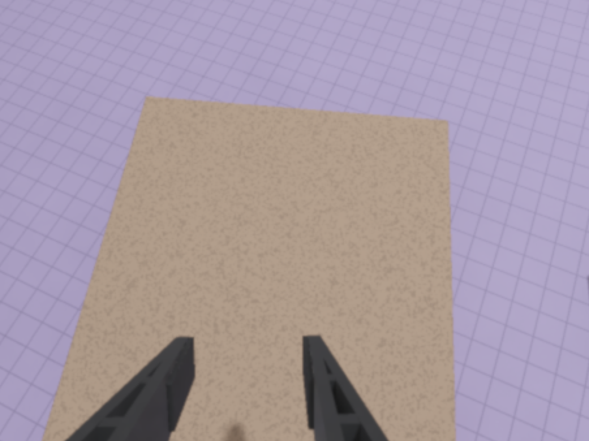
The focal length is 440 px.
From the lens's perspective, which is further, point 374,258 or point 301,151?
point 301,151

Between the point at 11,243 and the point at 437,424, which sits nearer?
the point at 437,424

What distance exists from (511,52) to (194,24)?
22.6 cm

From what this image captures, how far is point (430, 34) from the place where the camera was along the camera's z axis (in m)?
0.32

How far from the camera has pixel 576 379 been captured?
0.23m

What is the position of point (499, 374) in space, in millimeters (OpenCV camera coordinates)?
(104, 78, 227)

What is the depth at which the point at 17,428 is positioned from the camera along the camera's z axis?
218 mm

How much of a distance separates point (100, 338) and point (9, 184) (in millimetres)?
133

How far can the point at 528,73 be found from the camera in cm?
30.6

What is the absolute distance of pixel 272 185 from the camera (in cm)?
24.6

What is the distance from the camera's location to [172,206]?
9.51 inches

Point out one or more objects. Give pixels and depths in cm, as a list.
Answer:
- box (270,272): 22.6 cm

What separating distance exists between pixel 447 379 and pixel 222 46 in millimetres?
260

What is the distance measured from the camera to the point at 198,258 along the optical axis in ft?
0.75

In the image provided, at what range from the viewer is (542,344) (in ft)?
0.76

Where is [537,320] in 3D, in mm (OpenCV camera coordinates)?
(129, 53, 238)

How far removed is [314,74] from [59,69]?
0.18 m

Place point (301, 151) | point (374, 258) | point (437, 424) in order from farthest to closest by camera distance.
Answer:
1. point (301, 151)
2. point (374, 258)
3. point (437, 424)
